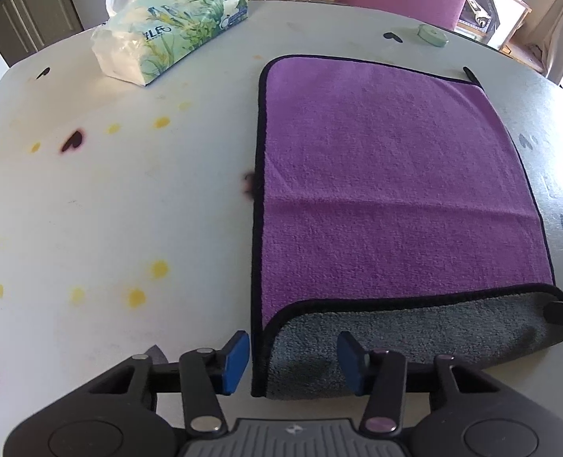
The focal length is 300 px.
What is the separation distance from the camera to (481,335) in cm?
16.2

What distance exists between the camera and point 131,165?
0.220 meters

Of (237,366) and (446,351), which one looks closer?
(237,366)

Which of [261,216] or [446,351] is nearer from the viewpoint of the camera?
[446,351]

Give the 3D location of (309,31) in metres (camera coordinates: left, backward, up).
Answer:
(-0.032, -0.309, 0.250)

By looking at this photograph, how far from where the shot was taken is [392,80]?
0.272m

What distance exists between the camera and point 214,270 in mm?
190

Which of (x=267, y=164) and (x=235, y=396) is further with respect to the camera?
(x=267, y=164)

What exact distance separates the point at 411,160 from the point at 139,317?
0.242m

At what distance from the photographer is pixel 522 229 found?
0.705ft

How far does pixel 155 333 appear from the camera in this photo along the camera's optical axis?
172mm

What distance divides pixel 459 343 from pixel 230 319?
15.3 centimetres

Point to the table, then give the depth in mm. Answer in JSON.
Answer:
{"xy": [96, 226], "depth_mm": 198}

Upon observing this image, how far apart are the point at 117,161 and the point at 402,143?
24.4 centimetres

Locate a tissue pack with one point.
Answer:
(175, 23)

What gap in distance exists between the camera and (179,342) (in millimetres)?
171

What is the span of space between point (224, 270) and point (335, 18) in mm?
369

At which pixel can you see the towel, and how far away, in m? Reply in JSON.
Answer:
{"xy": [393, 186], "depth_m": 0.218}

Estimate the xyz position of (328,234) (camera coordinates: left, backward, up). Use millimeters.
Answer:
(-32, -199, -4)

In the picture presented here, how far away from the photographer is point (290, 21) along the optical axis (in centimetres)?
31.6
